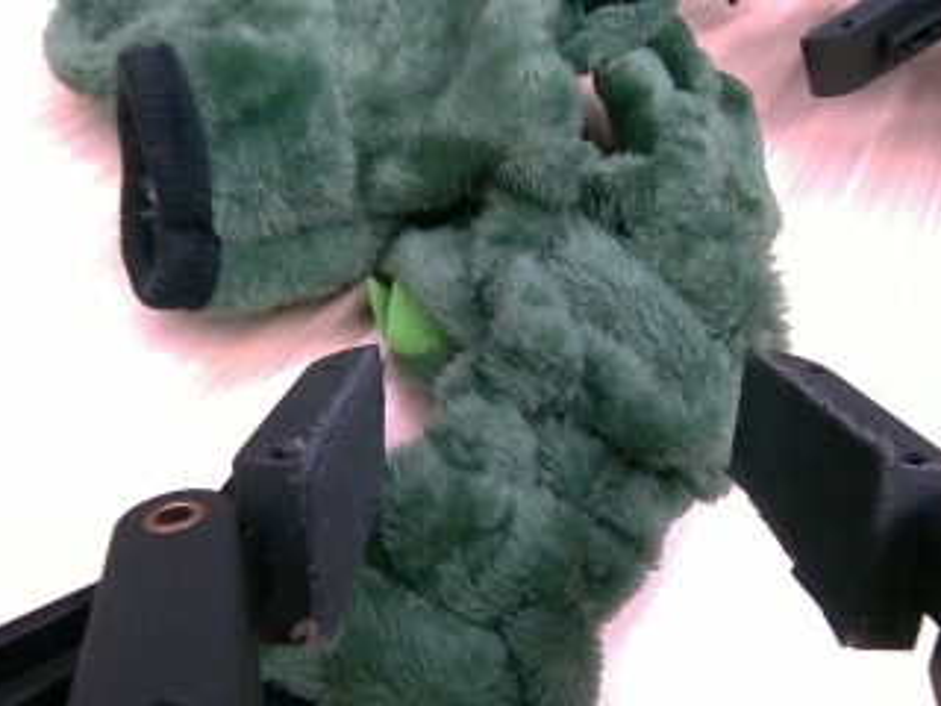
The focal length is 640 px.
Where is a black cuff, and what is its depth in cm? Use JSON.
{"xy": [169, 242], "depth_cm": 13.0}
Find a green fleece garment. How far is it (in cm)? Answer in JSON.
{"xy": [571, 254], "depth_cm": 12.2}
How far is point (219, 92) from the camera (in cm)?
13.5
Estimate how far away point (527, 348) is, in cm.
10.4
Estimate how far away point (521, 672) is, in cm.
9.0
